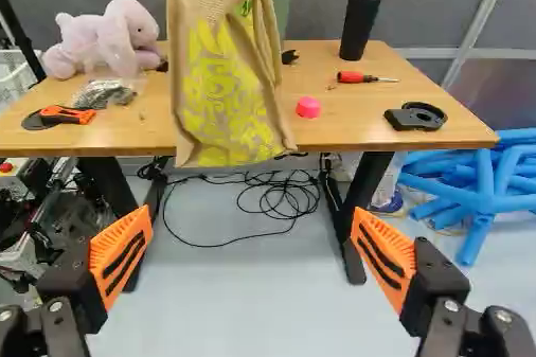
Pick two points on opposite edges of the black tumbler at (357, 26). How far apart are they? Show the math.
True size ≈ 7.6 cm
Edge pixels: (344, 23), (370, 29)
Size in pixels = sqrt((370 - 344)^2 + (29 - 23)^2) = 27 px
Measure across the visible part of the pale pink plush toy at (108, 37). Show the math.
True size ≈ 24.3 cm
Edge pixels: (61, 38), (156, 36)
Size in pixels = sqrt((156 - 61)^2 + (38 - 36)^2) = 95 px
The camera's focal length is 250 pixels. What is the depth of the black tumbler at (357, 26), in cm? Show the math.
Depth = focal length * true size / size in pixels = 250 * 7.6 / 27 = 70.4 cm
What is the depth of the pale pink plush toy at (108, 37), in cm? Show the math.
Depth = focal length * true size / size in pixels = 250 * 24.3 / 95 = 63.9 cm
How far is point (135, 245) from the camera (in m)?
0.16
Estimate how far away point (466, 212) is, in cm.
110.6
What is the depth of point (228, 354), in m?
0.81
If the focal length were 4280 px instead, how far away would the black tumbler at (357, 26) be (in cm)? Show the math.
Depth = focal length * true size / size in pixels = 4280 * 7.6 / 27 = 1204.7 cm
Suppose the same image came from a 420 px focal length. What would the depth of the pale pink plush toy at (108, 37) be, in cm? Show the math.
Depth = focal length * true size / size in pixels = 420 * 24.3 / 95 = 107.4 cm
